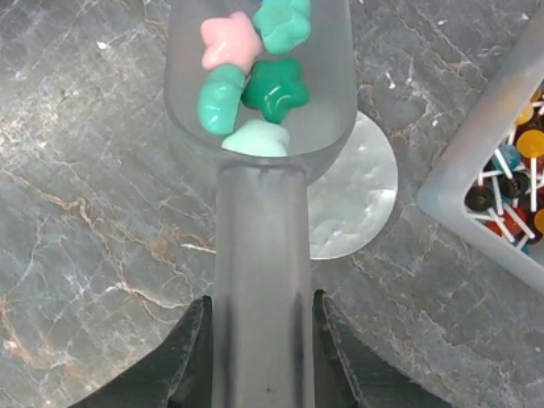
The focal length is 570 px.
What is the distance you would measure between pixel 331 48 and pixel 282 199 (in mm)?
45

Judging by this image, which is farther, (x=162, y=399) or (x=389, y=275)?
(x=389, y=275)

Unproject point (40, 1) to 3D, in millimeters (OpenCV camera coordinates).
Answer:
(-114, -99, 288)

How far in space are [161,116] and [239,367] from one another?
192mm

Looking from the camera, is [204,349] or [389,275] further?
[389,275]

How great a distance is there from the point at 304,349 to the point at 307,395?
0.035ft

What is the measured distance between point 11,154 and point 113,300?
90 mm

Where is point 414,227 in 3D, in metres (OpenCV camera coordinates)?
(0.079, 0.013, 0.317)

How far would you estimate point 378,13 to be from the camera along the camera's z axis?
0.309m

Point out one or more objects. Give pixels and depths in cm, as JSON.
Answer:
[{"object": "round grey lid", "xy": [362, 191], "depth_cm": 30.1}, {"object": "translucent scoop", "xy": [260, 244], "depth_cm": 14.1}]

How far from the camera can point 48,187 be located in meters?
0.292

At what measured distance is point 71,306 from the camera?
0.296 meters

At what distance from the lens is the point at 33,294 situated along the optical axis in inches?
11.53

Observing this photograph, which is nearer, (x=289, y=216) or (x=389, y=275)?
(x=289, y=216)

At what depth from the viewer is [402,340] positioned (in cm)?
31.9

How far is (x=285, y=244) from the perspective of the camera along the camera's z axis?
0.463 feet

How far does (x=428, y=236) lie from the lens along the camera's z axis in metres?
0.318

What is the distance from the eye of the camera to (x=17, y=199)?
290mm
